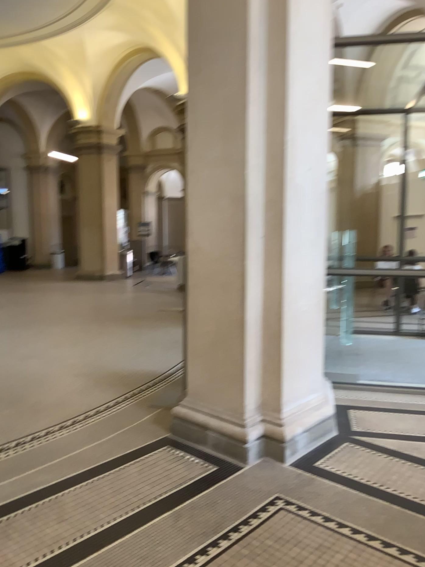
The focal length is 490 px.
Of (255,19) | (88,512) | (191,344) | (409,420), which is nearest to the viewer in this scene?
(88,512)

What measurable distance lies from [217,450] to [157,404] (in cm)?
107

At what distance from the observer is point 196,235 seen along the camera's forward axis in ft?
11.3

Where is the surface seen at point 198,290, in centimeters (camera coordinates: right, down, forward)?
(-10, 5, 347)

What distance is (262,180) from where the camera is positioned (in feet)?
10.6

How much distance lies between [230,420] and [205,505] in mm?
703

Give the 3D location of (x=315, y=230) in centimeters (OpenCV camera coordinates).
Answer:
(71, -36, 336)

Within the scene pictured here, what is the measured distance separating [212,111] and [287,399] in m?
2.02

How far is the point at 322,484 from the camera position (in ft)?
9.49

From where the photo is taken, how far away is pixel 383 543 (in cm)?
236

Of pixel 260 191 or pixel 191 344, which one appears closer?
pixel 260 191

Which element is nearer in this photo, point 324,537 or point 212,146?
point 324,537

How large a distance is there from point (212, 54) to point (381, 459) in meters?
2.90

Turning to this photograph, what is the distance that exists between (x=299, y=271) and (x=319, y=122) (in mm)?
1014

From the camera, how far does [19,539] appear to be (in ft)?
7.81

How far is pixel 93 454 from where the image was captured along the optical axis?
329cm

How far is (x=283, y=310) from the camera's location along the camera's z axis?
10.9ft

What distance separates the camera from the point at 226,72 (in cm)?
316

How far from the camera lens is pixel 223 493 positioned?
2803 millimetres

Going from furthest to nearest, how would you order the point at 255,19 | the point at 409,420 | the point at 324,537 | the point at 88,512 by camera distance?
1. the point at 409,420
2. the point at 255,19
3. the point at 88,512
4. the point at 324,537

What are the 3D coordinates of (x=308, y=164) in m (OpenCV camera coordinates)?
(0.64, -0.80, 3.25)

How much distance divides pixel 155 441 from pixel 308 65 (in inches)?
110

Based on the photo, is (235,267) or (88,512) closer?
(88,512)
